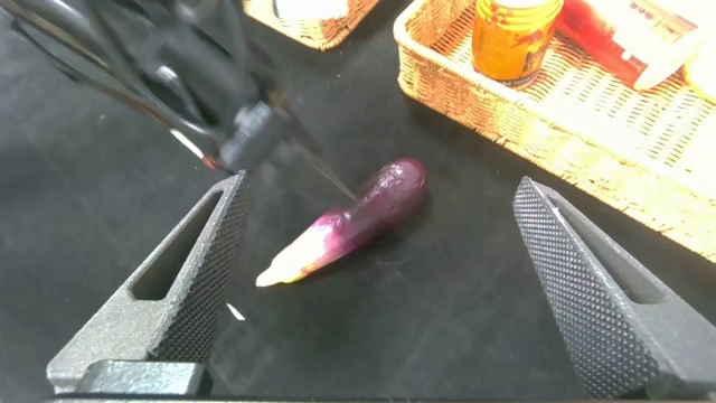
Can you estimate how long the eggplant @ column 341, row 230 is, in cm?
15.5 centimetres
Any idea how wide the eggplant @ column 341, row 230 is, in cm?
3.6 centimetres
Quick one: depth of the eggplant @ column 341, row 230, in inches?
11.6 inches
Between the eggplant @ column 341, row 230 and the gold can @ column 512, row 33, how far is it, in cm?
20.7 centimetres
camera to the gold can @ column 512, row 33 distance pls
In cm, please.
28.5 centimetres
